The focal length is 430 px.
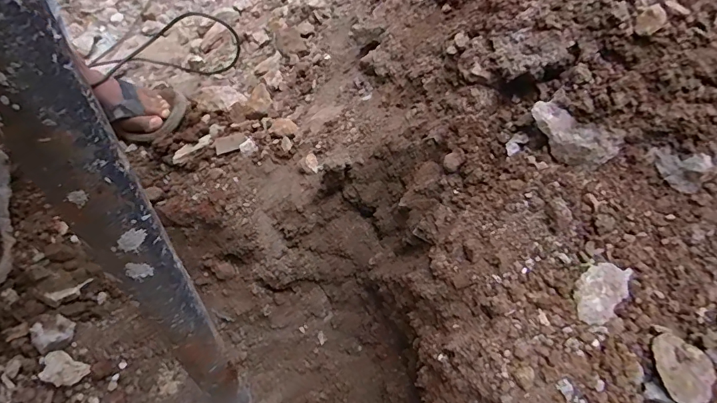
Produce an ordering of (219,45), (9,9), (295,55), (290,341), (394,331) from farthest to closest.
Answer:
(219,45), (295,55), (290,341), (394,331), (9,9)

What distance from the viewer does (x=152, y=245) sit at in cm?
27.1

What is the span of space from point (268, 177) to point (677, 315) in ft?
1.71

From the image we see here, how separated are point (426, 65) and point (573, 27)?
164mm

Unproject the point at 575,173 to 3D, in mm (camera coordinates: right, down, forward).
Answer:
(218, -28, 450)

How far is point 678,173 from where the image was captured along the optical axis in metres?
0.44

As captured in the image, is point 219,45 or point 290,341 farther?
point 219,45

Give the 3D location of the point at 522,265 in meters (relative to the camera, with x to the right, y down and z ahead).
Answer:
(0.161, 0.063, 0.435)

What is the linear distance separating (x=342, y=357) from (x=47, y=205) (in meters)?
0.52

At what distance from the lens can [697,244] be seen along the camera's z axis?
1.434ft

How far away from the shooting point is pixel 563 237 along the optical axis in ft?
1.43

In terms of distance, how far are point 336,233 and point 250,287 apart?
0.557 ft

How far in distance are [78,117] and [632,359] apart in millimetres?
470

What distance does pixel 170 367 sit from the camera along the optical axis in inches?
24.80

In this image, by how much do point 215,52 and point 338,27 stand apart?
0.29 meters

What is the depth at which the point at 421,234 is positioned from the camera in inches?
19.55

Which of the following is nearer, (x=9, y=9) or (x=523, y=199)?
(x=9, y=9)

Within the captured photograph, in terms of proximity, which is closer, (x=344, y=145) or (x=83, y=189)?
(x=83, y=189)

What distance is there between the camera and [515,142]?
0.46m

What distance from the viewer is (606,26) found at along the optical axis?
42.7 cm

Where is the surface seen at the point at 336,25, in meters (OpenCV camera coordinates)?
(-0.044, -0.343, 0.843)

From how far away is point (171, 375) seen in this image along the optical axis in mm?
622

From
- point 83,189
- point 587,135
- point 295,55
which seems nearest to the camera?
point 83,189
